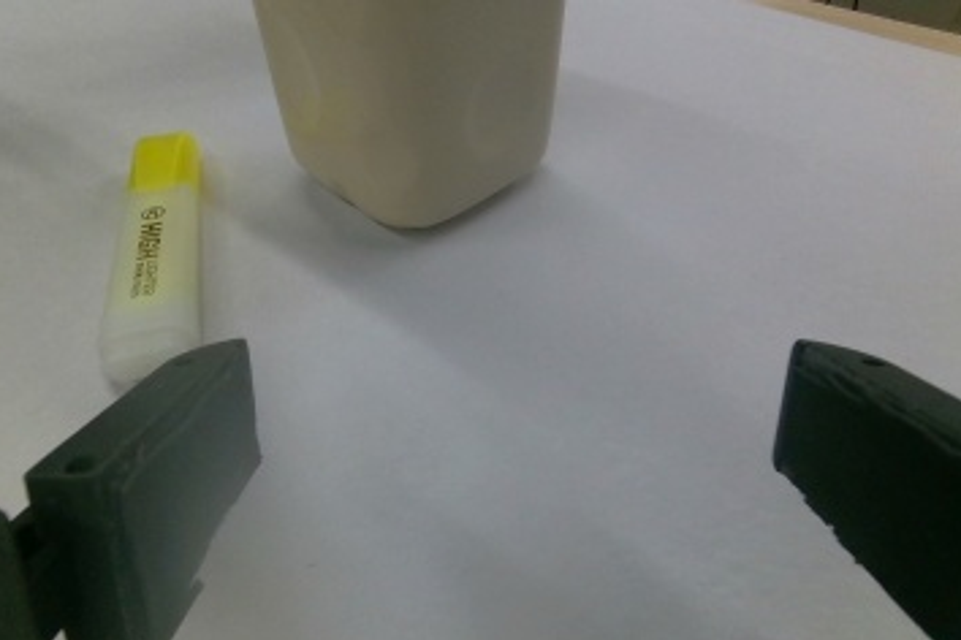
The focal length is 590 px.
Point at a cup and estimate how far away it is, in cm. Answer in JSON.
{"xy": [411, 96], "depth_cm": 16.3}
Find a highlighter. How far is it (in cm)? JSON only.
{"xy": [150, 256], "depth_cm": 17.7}
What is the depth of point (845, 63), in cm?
29.8
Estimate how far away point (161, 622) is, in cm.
6.6
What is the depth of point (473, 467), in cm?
14.4
